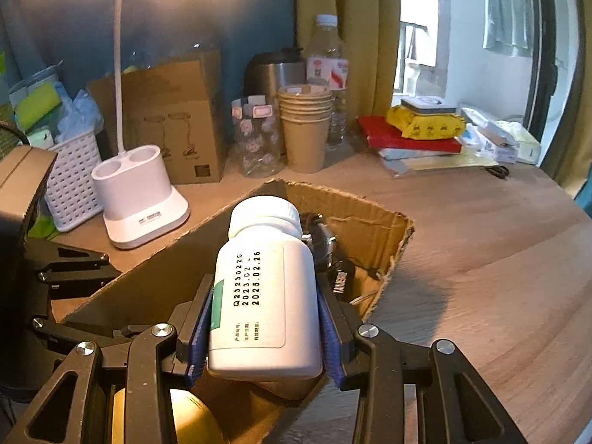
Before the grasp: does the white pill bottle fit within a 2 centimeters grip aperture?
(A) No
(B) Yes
A
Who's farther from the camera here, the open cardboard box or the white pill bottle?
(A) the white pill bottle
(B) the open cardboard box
B
